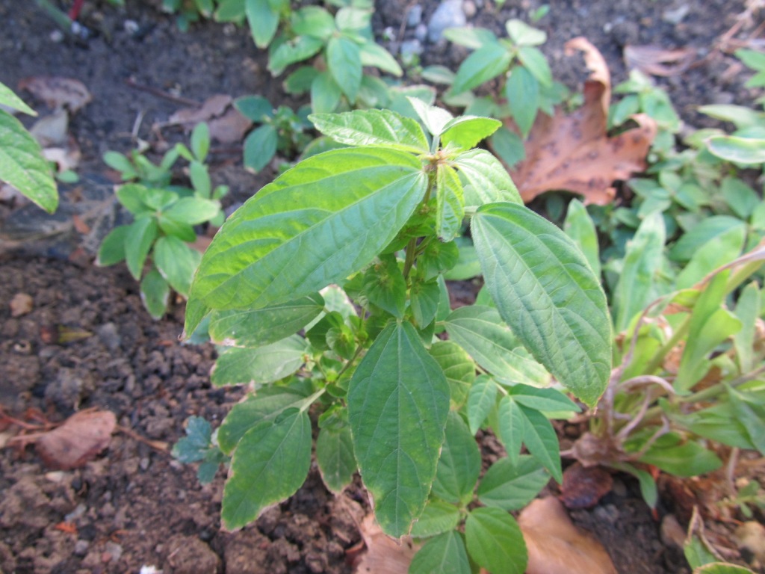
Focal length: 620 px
Euclidean the large green leaf @ (311, 228)–the dried leaf fragment @ (583, 144) ... 255 mm
the dried leaf fragment @ (583, 144) camera range ... 360 mm
depth margin the green plant @ (163, 220) over the large green leaf @ (311, 228) ... 122 mm
nearest to cam (the spot at pixel (69, 23)|the spot at pixel (285, 229)) ... the spot at pixel (285, 229)
depth reading for the spot at pixel (571, 356) ... 157 mm
the spot at pixel (465, 145) depth from viewpoint ... 170 mm
